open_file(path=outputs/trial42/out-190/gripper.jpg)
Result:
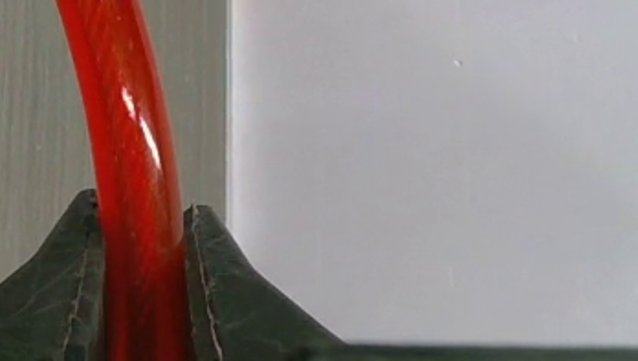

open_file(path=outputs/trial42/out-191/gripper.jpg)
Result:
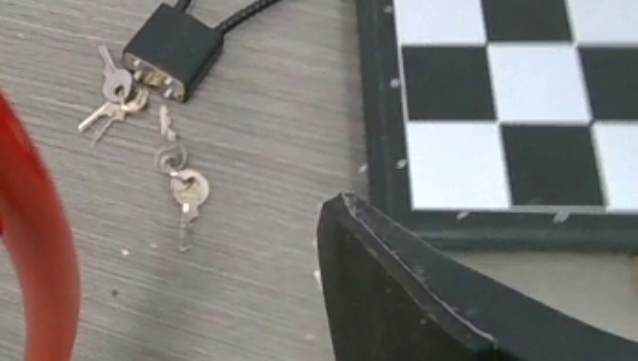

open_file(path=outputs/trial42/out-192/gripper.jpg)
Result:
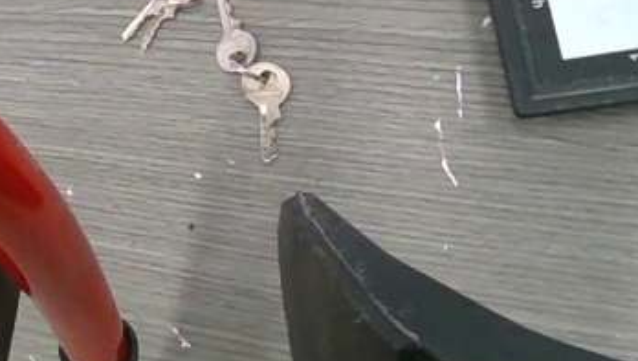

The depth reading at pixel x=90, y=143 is 264 mm.
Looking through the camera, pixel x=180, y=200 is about 256 mm away.
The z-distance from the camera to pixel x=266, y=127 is 258 mm.
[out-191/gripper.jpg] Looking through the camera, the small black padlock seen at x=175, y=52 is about 330 mm away.
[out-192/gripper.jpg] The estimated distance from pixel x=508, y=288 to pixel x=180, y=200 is 101 mm.
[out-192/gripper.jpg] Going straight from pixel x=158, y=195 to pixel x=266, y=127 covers 42 mm.
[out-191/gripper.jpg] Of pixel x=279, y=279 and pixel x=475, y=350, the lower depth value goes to pixel x=475, y=350.
